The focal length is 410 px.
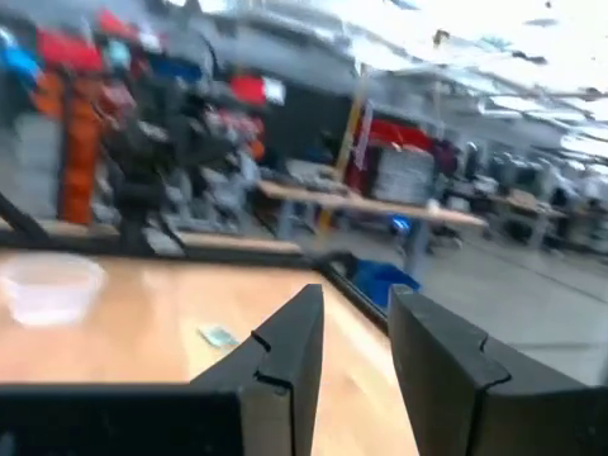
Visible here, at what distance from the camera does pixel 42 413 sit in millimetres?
36

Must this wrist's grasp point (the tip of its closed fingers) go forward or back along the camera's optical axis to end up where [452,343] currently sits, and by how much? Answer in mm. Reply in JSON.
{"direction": "back", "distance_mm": 38}

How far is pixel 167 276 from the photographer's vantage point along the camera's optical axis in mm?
666

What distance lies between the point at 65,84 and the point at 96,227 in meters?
2.272

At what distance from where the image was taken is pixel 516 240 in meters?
5.261

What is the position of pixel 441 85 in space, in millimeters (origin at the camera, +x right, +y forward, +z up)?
(1675, 4923, 1734)

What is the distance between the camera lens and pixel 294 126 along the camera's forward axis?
4.390 m

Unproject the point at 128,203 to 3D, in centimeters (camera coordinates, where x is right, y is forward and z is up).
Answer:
(-29.4, 69.3, 4.1)

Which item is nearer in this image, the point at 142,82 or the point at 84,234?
the point at 142,82

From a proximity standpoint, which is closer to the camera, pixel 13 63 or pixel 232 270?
pixel 232 270

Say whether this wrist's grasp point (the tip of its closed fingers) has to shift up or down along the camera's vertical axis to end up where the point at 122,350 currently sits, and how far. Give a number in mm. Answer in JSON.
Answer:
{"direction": "down", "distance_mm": 114}

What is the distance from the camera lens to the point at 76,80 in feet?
8.394

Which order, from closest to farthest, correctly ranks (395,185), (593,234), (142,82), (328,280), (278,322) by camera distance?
1. (278,322)
2. (142,82)
3. (328,280)
4. (395,185)
5. (593,234)

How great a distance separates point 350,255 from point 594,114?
212.61 inches

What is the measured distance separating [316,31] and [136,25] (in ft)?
6.275

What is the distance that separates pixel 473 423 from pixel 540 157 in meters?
5.896

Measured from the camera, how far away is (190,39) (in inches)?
173.56

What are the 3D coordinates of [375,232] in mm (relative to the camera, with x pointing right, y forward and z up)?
(845, 4793, -52)

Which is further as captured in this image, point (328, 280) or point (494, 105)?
point (494, 105)

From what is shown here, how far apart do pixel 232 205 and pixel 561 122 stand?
182.75 inches

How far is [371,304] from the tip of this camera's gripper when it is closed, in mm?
598

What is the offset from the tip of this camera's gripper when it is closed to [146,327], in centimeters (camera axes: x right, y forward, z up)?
(-20.6, 39.4, -10.2)

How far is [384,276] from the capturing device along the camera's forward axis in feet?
10.078

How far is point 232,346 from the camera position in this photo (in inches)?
19.64

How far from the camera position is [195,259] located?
2.459 ft

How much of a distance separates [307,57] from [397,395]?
472.7 cm

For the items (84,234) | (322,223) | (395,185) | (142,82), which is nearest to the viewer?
(142,82)
